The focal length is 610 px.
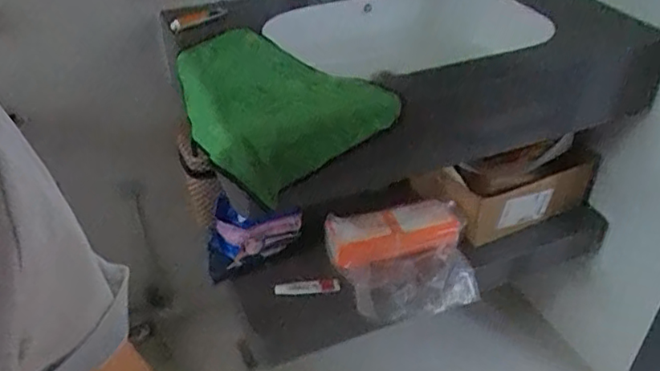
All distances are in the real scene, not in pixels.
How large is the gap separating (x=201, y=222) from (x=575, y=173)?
0.776m

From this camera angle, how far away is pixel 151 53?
1.155 m

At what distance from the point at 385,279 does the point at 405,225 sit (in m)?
0.140

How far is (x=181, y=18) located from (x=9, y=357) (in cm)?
92.8

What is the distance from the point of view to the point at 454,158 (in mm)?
1244

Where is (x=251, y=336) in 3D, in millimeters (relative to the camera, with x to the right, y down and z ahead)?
(-161, 310, 1253)

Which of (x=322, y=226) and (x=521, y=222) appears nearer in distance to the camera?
(x=322, y=226)

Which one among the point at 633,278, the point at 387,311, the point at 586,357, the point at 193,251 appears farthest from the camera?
the point at 586,357

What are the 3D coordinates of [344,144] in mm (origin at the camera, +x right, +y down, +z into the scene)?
(21, -59, 862)

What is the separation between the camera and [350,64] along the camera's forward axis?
1.229 metres

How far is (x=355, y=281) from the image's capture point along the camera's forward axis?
1174 millimetres

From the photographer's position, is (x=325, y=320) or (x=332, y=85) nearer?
(x=332, y=85)

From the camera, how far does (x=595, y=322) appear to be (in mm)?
1517

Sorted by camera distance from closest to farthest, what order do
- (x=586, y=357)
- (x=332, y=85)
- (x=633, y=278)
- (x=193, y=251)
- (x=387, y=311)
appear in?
(x=332, y=85) < (x=387, y=311) < (x=193, y=251) < (x=633, y=278) < (x=586, y=357)

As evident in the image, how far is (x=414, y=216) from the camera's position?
4.107 feet

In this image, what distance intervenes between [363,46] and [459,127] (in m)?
0.248

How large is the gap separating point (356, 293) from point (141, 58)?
61.1cm

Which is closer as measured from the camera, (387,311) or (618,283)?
(387,311)

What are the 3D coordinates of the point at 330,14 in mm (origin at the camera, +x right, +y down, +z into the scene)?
(1, -338, 1200)

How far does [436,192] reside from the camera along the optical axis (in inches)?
52.20

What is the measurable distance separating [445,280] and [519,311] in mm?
532

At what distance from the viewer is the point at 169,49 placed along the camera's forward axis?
1.139 meters

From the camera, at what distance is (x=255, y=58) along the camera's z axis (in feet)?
3.155
